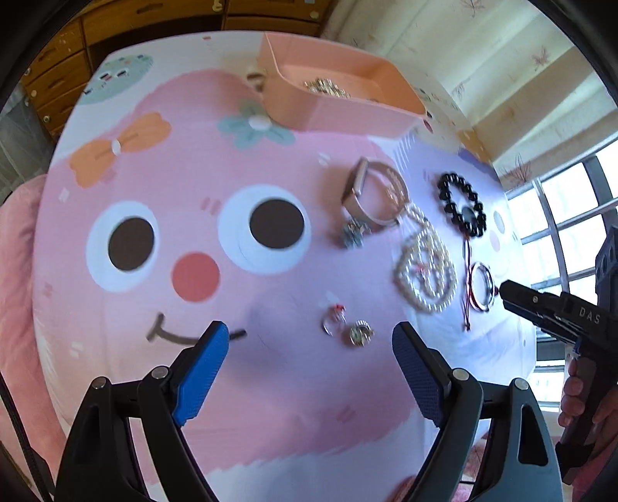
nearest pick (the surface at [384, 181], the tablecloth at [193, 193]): The tablecloth at [193, 193].
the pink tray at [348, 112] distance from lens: 18 cm.
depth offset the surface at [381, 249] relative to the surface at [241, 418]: 6 cm.
